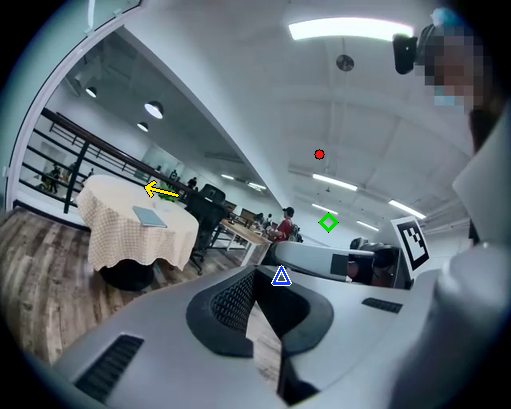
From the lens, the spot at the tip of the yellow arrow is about 1.27 metres away.
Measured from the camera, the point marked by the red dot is 3.32 metres away.
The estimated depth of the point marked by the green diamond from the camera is 5.42 metres.
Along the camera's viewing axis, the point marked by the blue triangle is 0.09 metres out.
